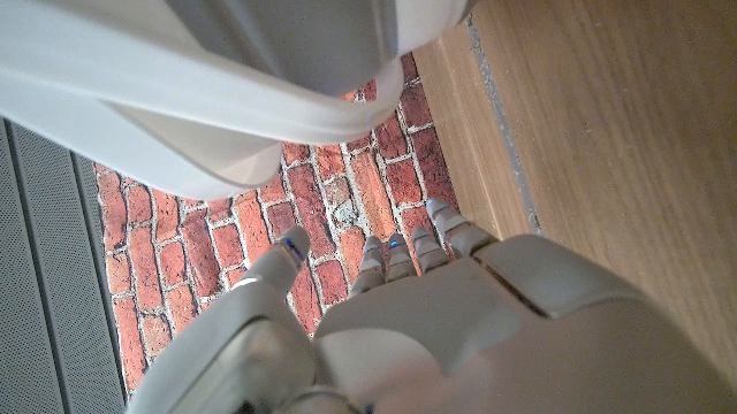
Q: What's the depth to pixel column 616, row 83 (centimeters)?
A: Somewhere near 13.2 centimeters.
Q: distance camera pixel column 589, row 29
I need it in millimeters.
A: About 138 millimeters.
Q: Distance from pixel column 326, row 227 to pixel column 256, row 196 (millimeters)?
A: I get 171 millimeters.
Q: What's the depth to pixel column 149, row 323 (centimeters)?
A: Depth: 56.6 centimeters.
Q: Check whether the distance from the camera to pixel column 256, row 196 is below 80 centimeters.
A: Yes
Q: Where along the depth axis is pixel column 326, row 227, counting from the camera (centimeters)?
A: Its depth is about 54.7 centimeters.
